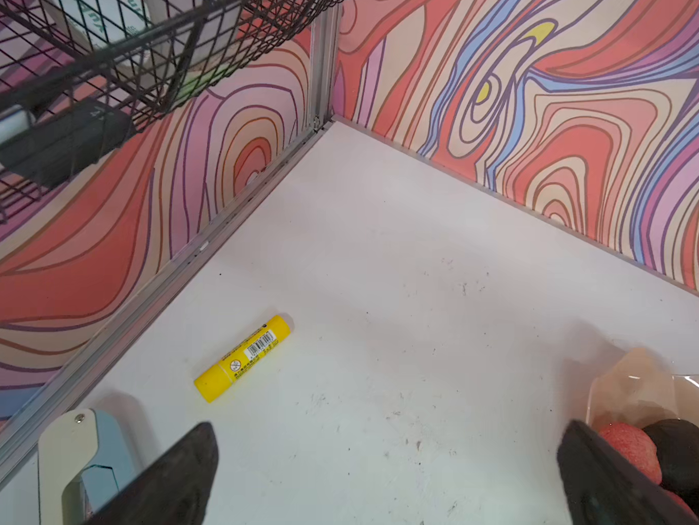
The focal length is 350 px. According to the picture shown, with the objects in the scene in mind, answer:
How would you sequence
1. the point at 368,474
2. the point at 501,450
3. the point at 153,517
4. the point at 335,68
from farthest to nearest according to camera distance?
1. the point at 335,68
2. the point at 501,450
3. the point at 368,474
4. the point at 153,517

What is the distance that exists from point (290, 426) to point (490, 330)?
266mm

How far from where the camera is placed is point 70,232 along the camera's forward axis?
1.121 feet

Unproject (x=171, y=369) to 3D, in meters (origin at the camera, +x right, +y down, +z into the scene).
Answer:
(-0.174, 0.099, 0.369)

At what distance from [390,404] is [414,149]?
17.44 inches

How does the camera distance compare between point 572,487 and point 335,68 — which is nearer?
point 572,487

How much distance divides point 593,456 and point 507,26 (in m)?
0.544

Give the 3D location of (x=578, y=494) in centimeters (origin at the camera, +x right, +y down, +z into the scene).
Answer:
(5.5, 5.2, 7.9)

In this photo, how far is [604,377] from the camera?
0.368m

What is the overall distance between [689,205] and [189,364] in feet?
2.389

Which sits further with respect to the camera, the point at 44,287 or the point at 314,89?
the point at 314,89

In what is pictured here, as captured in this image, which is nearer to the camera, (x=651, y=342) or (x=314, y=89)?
(x=651, y=342)

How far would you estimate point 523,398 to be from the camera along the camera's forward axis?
397 millimetres

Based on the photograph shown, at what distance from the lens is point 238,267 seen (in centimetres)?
44.0

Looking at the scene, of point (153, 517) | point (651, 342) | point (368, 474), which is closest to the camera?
point (153, 517)

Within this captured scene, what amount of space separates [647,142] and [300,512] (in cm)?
62.8

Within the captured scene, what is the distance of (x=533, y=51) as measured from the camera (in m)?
0.456

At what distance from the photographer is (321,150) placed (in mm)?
581

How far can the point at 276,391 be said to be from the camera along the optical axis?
36.9 centimetres

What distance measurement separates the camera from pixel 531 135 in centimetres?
52.9

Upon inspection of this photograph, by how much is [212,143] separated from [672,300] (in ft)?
2.412

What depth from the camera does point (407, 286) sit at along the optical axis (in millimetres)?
459

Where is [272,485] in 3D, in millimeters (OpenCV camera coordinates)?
(-67, 187, 327)
